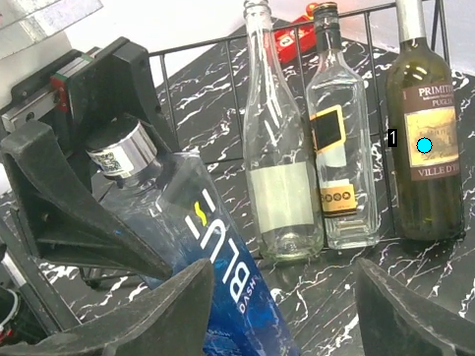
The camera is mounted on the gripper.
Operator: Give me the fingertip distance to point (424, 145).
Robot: The fingertips are 324 mm from point (424, 145).
